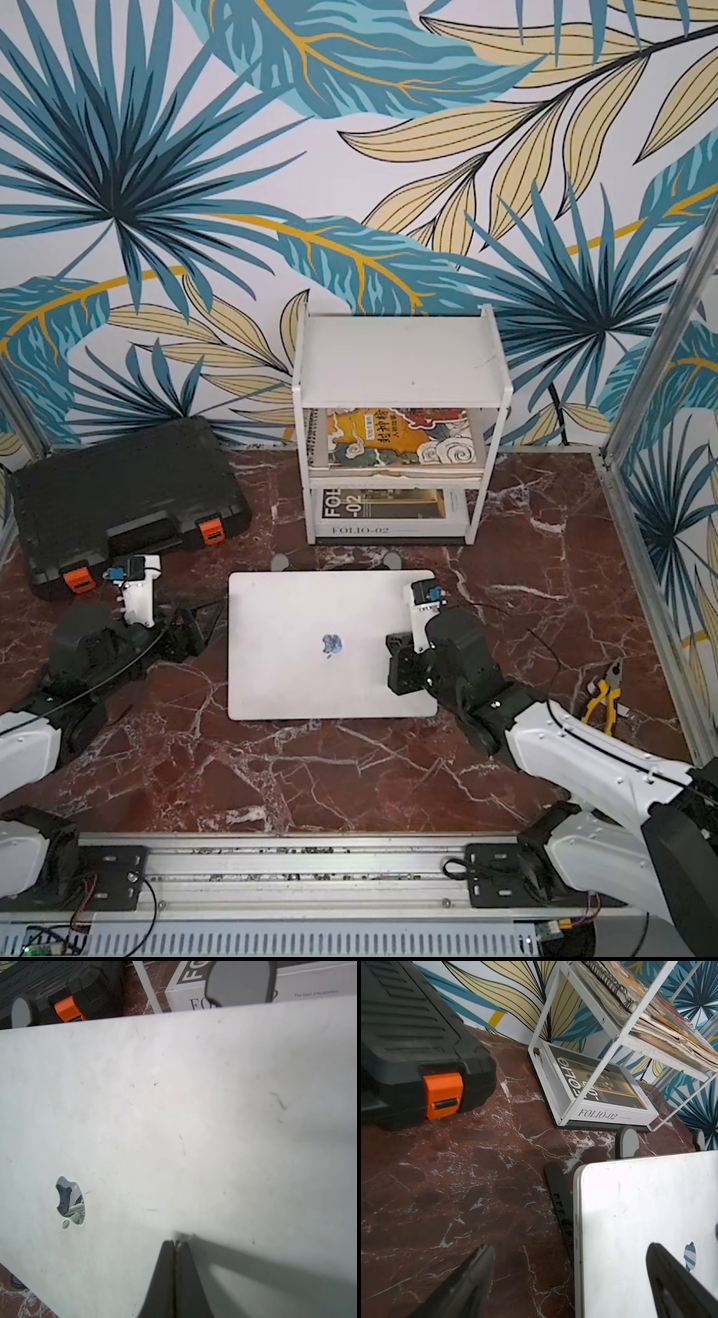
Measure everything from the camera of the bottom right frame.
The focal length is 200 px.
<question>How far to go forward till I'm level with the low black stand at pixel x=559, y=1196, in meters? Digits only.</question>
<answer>0.146</answer>
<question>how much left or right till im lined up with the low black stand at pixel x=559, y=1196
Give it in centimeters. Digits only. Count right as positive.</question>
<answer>-1.3</answer>
